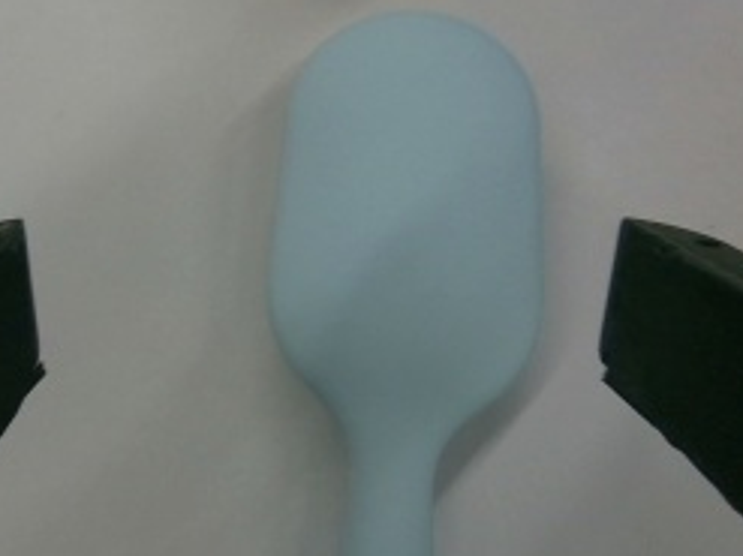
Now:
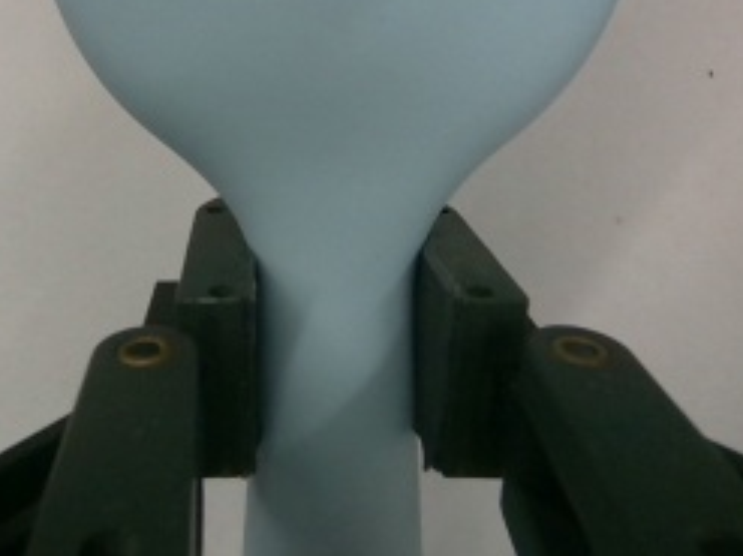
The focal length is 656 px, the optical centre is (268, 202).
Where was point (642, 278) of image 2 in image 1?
hidden
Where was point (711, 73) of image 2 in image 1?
out of view
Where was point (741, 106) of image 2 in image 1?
out of view
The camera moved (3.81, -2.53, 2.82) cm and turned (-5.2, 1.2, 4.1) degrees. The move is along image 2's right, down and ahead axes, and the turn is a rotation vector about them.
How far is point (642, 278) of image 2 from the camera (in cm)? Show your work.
Match in image 1: hidden, so can't triangulate
Depth ≈ 17.3 cm
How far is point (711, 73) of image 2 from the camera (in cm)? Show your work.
Match in image 1: out of view, so can't triangulate
Depth ≈ 18.8 cm
